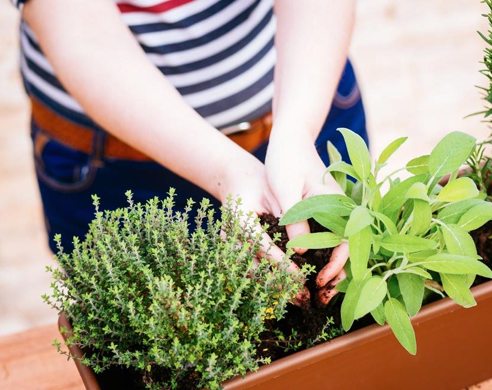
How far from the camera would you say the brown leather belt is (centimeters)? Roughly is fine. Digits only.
104

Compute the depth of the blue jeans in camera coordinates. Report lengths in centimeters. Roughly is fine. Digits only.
106

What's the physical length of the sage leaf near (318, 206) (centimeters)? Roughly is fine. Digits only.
6

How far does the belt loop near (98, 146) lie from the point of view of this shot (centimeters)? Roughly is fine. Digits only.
104

